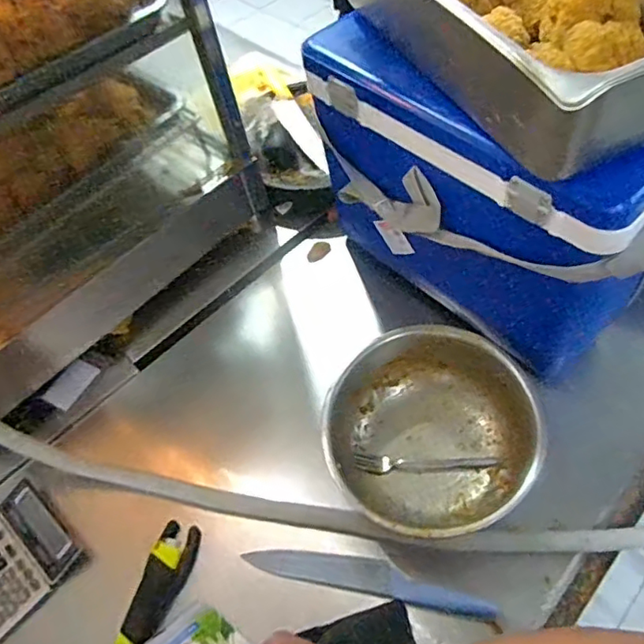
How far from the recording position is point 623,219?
54.8cm

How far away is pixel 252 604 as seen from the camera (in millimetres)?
740

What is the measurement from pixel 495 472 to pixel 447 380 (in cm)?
13.8

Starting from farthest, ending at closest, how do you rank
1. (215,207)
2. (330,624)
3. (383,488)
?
(215,207) > (383,488) > (330,624)

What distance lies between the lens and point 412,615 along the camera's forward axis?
707 mm

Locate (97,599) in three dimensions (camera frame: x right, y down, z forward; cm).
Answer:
(-27.5, 34.2, 77.8)

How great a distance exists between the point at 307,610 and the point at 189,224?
2.019ft

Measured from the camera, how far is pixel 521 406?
0.79 meters

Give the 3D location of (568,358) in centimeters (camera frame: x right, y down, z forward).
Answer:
(36.8, 5.4, 83.9)

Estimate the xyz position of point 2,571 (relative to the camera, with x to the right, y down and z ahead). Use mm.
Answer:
(-393, 308, 788)

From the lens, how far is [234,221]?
1.03m

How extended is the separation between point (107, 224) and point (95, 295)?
0.11m

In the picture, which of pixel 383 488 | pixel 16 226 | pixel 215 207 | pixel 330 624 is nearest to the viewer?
pixel 330 624

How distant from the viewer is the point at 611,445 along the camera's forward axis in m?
0.80

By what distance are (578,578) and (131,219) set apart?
821 millimetres

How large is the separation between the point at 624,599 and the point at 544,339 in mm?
883

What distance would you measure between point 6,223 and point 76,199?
0.10 metres

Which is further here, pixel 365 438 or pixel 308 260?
pixel 308 260

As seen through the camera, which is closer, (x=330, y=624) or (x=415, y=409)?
(x=330, y=624)

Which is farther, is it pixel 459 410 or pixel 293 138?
pixel 293 138

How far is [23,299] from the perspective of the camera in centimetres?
88.4

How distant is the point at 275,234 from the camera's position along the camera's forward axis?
41.84 inches

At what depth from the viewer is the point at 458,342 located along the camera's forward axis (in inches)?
31.20
